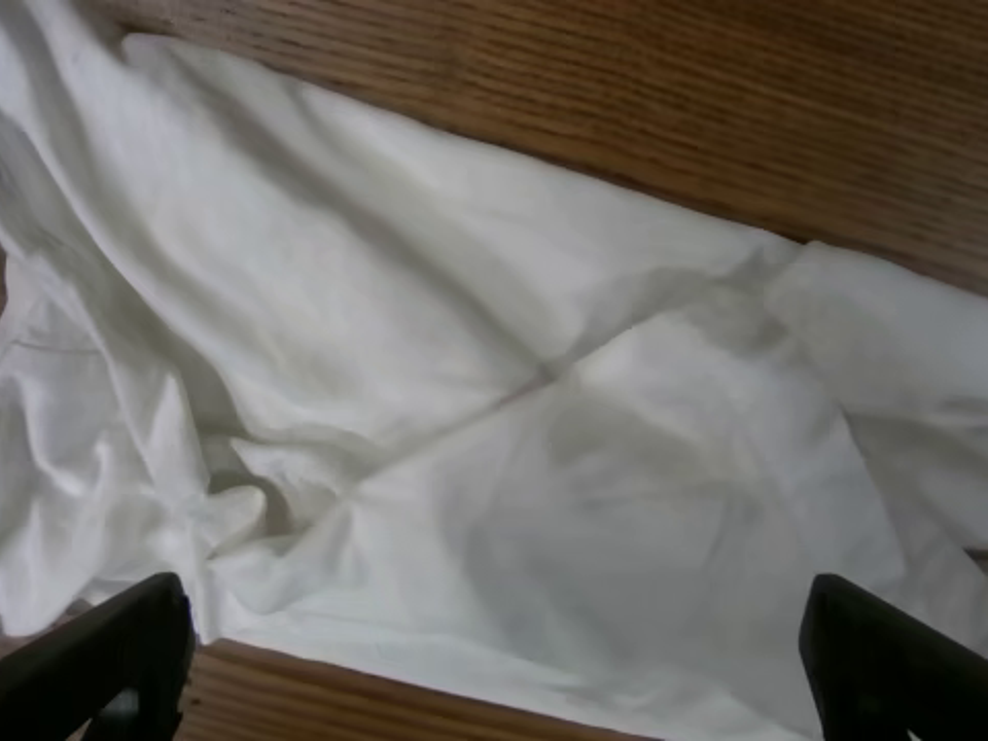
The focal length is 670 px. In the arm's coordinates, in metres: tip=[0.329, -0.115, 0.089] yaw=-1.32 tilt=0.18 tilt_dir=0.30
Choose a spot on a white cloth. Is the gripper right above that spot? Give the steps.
White cloth: pixel (492, 414)
Where the gripper would land: (501, 398)
Offset right in the picture ≈ -0.003 m
Offset up in the picture ≈ -0.004 m
Picture right, in the arm's axes = (cos(yaw), sin(yaw)) = (cos(-1.32), sin(-1.32)) = (0.248, -0.969)
Picture up, in the arm's axes = (-sin(yaw), cos(yaw)) = (0.969, 0.248)
Move = offset right * picture right + offset up * picture up = -0.003 * (0.248, -0.969) + (-0.004) * (0.969, 0.248) = (-0.005, 0.002) m
Goal = tip + move = (0.329, -0.115) + (-0.005, 0.002) = (0.324, -0.113) m
Length of the move = sqrt((-0.005)^2 + 0.002^2) = 0.005 m
Lined up (within 0.02 m)? 0.005 < 0.02, so yes
